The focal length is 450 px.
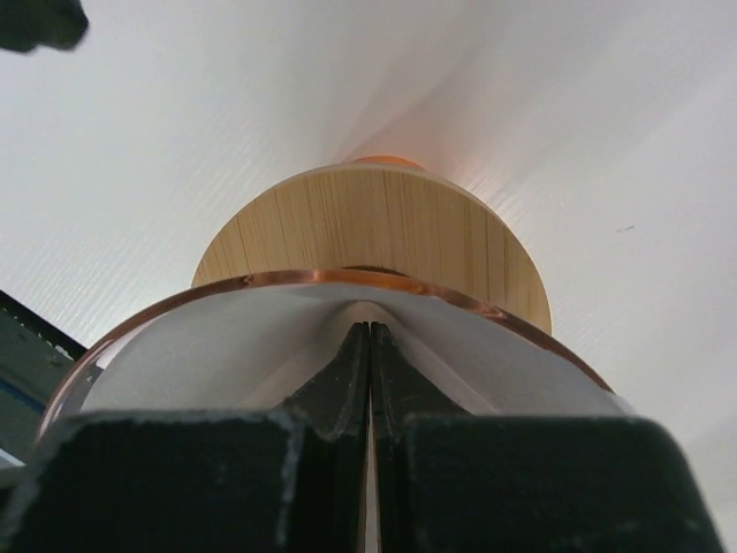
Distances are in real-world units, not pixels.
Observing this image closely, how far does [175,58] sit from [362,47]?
104mm

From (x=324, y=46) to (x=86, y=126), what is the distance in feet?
0.492

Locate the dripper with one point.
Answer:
(138, 323)

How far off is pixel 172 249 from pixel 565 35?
10.33 inches

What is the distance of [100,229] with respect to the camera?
11.40 inches

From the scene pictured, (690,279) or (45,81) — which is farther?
(690,279)

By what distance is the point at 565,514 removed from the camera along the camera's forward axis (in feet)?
0.097

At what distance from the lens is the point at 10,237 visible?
0.968 feet

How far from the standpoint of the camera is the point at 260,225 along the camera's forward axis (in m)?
0.145

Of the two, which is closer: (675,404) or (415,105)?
(415,105)

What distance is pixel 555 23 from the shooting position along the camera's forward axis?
23.1cm

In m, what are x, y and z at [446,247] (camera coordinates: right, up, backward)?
(0.023, 0.010, -0.141)

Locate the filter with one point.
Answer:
(220,346)

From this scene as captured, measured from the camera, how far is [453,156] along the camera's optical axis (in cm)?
25.9

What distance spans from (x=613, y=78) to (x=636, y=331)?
0.520 ft

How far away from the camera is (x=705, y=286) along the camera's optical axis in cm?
28.0

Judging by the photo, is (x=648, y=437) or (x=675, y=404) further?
(x=675, y=404)

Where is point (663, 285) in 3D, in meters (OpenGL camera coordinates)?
(0.183, -0.004, -0.281)

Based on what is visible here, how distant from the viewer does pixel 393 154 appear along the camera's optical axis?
261 millimetres
